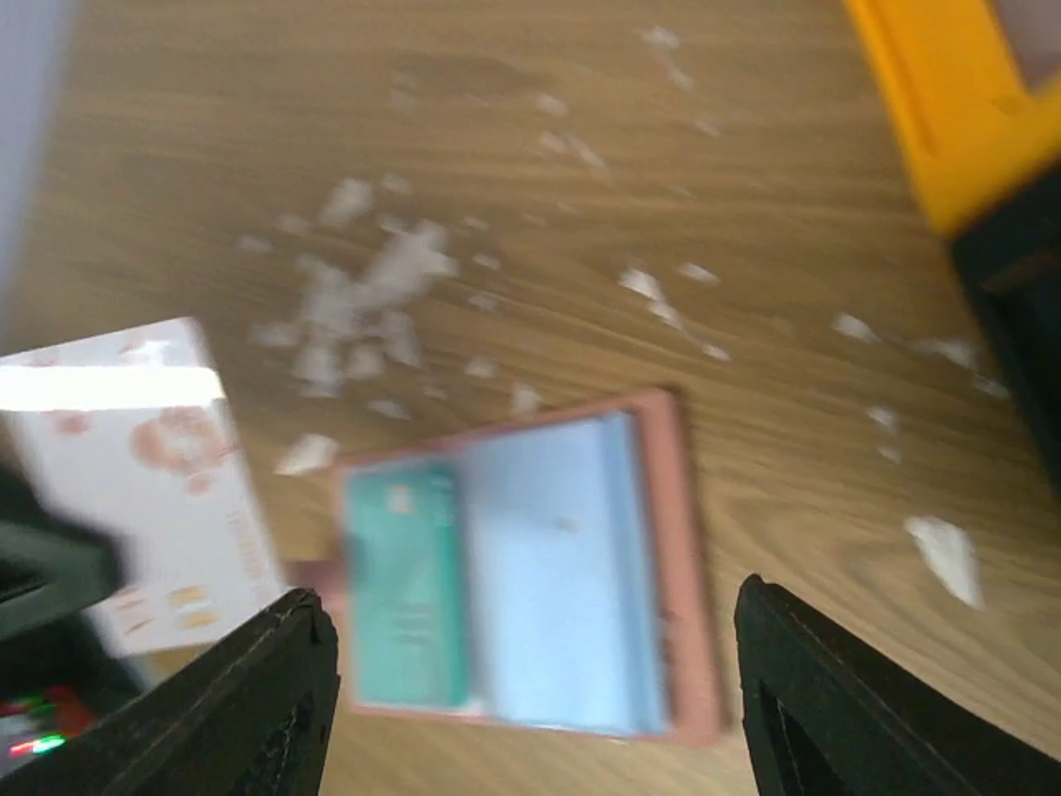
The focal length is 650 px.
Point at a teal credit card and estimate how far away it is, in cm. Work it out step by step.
Position in the image: (403, 534)
Edge pixels: (398, 464), (415, 707)
Span in pixels = sqrt((415 - 398)^2 + (707 - 464)^2) = 244 px
Actual span: about 9.1 cm
Distance from the camera = focal length * actual span / span in pixels = 650 * 9.1 / 244 = 24.2 cm
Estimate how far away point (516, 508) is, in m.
0.222
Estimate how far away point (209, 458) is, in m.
0.160
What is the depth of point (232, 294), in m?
0.347
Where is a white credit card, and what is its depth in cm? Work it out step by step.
Position in the image: (150, 471)
Edge pixels: (91, 338), (189, 643)
Span in pixels = sqrt((189 - 91)^2 + (643 - 338)^2) = 320 px
Actual span: about 8.4 cm
Distance from the camera = focal length * actual span / span in pixels = 650 * 8.4 / 320 = 17.1 cm
